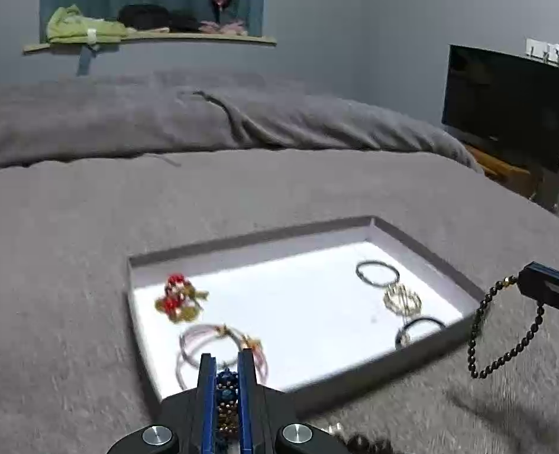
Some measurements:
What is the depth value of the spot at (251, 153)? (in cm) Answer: 78.3
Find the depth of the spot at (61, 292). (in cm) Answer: 30.1
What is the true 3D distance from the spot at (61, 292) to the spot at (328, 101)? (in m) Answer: 0.833
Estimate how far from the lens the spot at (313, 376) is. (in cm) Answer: 25.0
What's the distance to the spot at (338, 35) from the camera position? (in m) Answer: 2.447
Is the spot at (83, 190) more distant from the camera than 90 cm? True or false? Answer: False.
